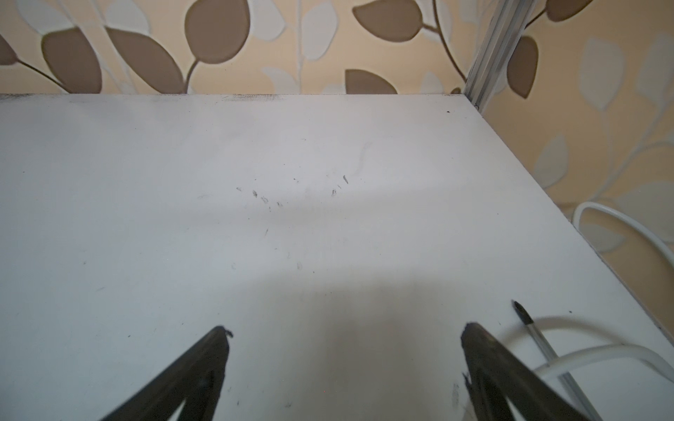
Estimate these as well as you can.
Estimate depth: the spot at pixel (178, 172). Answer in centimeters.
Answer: 26.2
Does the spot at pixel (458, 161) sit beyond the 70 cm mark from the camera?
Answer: No.
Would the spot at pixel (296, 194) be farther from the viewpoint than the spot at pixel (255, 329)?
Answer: Yes.
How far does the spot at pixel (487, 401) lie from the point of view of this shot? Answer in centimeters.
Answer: 8.2
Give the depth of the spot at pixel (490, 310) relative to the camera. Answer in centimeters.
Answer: 17.9
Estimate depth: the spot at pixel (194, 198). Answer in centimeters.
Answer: 23.9
